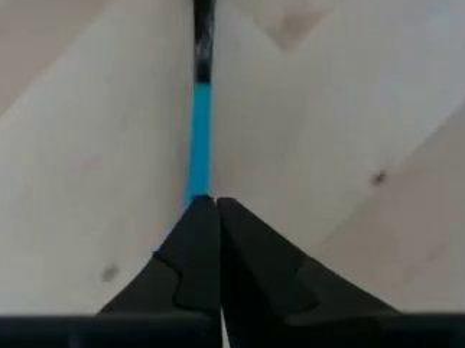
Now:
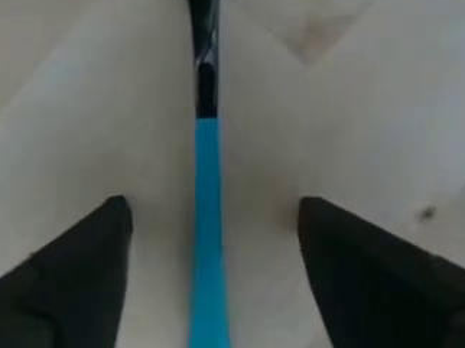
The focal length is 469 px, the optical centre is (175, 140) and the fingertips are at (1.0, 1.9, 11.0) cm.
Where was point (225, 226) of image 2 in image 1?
[213, 183]
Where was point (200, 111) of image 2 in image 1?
[196, 82]
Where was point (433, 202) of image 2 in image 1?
[384, 168]
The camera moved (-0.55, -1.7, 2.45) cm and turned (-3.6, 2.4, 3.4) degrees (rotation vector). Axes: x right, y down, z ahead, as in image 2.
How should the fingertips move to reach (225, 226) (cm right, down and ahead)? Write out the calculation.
Match in image 1: (213, 183)
Lens distortion: small
Without the rotation = (213, 183) rotated by (3.6, -2.4, -3.4) degrees = (195, 152)
Shift in y = 152 - 226 = -74 px
Pixels from centre = 152 - 140 = 12 px
Depth = (focal length * move down - pixels from centre * move ahead) / shift = (469 * (-1.7) - 12 * 2.45) / (-74) = (-797.3 - 29.4) / (-74) = -826.7 / (-74) = 11.2 cm
Right of the camera = (x - centre x) * depth / focal length = (225 - 175) * 11.2 / 469 = 1.2 cm
Down from the camera = (y - centre y) * depth / focal length = (226 - 140) * 11.2 / 469 = 2.1 cm
From the fingertips = (right, down, depth) - fingertips = (1.2, 2.1, 11.2) - (1.0, 1.9, 11.0) = (0.2, 0.2, 0.2) cm
Between the fingers? yes
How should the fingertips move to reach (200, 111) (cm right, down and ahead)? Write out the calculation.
Match in image 1: (196, 82)
Lens distortion: small
Without the rotation = (196, 82) rotated by (3.6, -2.4, -3.4) degrees = (172, 51)
Shift in y = 51 - 111 = -60 px
Pixels from centre = 51 - 140 = -89 px
Depth = (focal length * move down - pixels from centre * move ahead) / shift = (469 * (-1.7) - (-89) * 2.45) / (-60) = (-797.3 - (-218.05)) / (-60) = -579.25 / (-60) = 9.7 cm
Right of the camera = (x - centre x) * depth / focal length = (200 - 175) * 9.7 / 469 = 0.5 cm
Down from the camera = (y - centre y) * depth / focal length = (111 - 140) * 9.7 / 469 = -0.6 cm
From the fingertips = (right, down, depth) - fingertips = (0.5, -0.6, 9.7) - (1.0, 1.9, 11.0) = (-0.5, -2.5, -1.3) cm
Between the fingers? no
